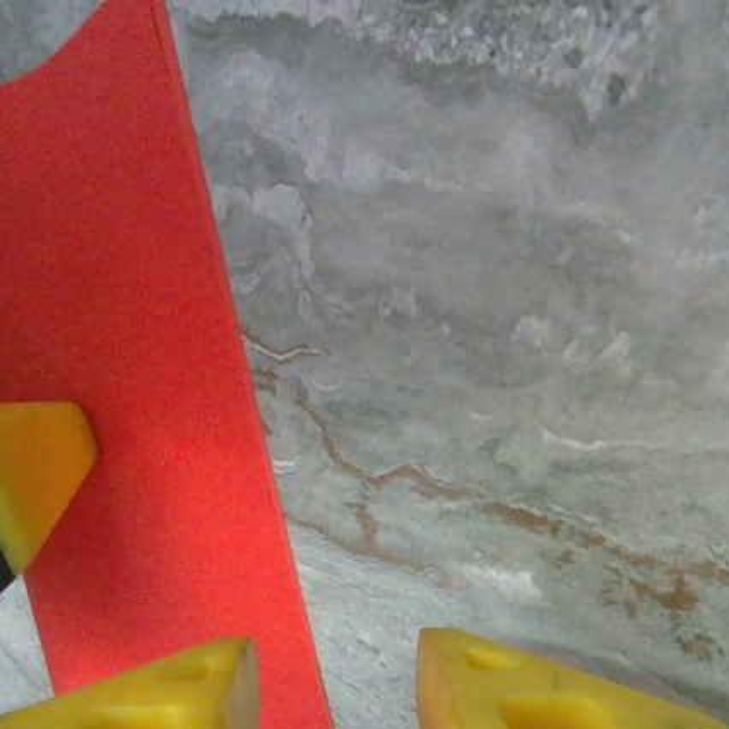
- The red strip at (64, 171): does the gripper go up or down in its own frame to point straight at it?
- Up.
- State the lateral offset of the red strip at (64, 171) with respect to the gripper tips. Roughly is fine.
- 6 cm left.
